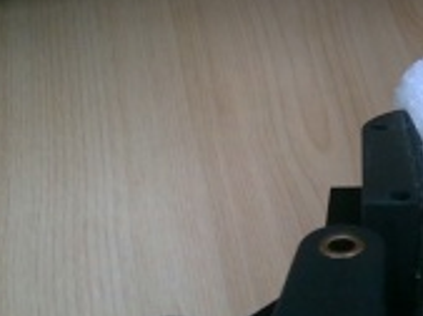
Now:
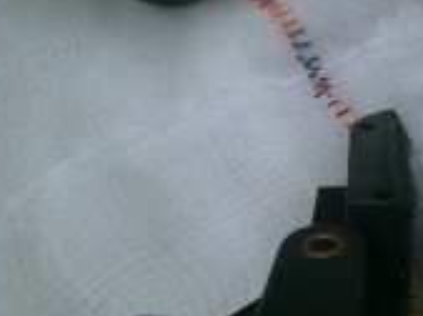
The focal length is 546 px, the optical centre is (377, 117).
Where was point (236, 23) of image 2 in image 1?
out of view
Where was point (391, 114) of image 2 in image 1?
moved
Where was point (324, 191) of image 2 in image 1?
on the gripper
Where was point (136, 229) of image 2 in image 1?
out of view
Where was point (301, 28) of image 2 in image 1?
out of view
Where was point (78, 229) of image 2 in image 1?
out of view
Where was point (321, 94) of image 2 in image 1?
out of view
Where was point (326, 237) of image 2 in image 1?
on the gripper
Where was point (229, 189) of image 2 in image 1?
out of view
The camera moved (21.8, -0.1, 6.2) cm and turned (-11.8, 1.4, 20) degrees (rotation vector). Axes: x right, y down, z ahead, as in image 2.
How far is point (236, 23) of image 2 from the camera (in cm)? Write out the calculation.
Match in image 1: out of view, so can't triangulate
Estimated depth ≈ 10.5 cm
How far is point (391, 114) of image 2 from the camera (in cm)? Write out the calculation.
Match in image 1: it moved, so can't triangulate
Estimated depth ≈ 9.3 cm
